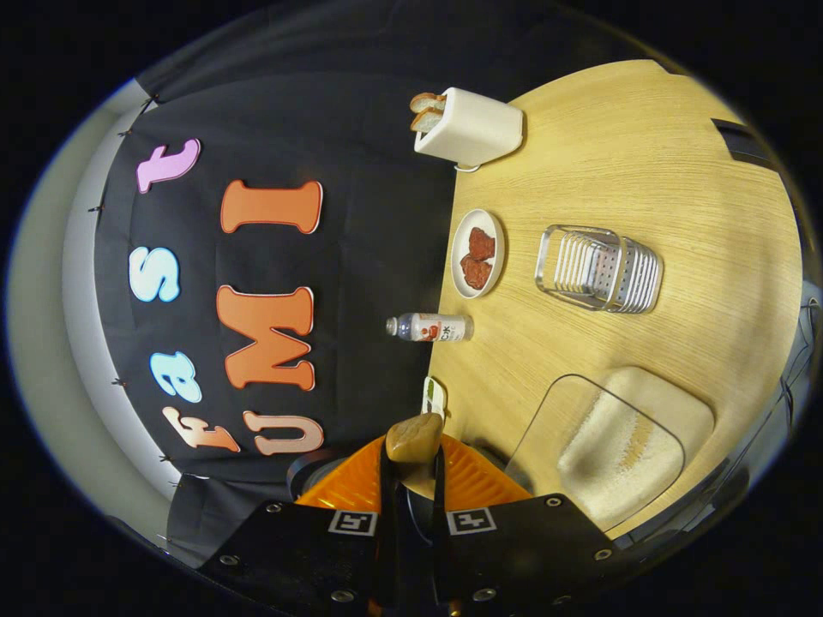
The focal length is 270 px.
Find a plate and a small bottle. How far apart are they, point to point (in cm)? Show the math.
Plate: at (480, 219), depth ≈ 54.4 cm
Small bottle: at (416, 326), depth ≈ 57.0 cm
Gap across the image ≈ 29.3 cm
Depth gap = 57.0 - 54.4 = 2.6 cm
Total distance = sqrt(gap across the image^2 + depth gap^2) = sqrt(29.3^2 + 2.6^2) = 29.4 cm
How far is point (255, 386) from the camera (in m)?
0.76
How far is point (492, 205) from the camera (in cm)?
52.6
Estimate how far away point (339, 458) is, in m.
0.40
